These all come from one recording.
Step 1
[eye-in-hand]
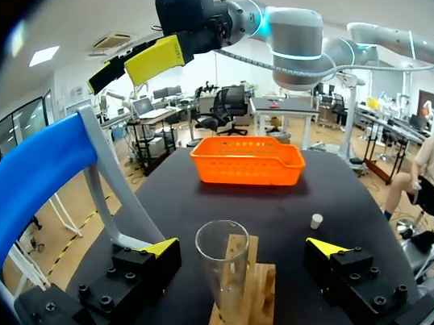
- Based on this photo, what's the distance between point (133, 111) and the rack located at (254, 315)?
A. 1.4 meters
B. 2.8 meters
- B. 2.8 meters
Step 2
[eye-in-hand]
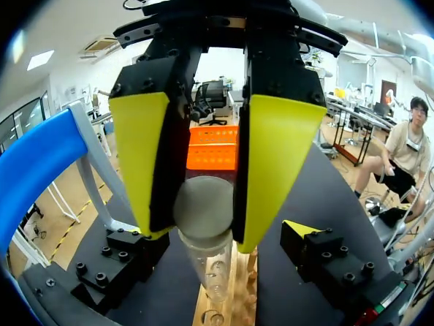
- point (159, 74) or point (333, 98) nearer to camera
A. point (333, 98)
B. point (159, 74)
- B. point (159, 74)
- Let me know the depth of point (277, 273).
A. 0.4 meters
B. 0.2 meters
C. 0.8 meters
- B. 0.2 meters
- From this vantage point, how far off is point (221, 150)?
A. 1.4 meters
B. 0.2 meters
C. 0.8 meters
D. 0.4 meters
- D. 0.4 meters
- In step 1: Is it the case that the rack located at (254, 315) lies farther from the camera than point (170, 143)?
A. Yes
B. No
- B. No
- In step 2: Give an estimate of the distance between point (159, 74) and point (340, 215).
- 0.4 meters
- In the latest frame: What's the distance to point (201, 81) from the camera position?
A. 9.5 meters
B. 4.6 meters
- B. 4.6 meters
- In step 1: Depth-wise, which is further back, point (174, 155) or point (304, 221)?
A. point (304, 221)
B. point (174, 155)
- B. point (174, 155)
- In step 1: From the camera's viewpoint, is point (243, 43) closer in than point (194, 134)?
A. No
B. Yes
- A. No
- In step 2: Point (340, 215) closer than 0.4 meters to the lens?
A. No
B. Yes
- B. Yes
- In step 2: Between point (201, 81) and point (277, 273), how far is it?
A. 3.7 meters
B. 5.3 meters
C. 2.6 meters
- B. 5.3 meters
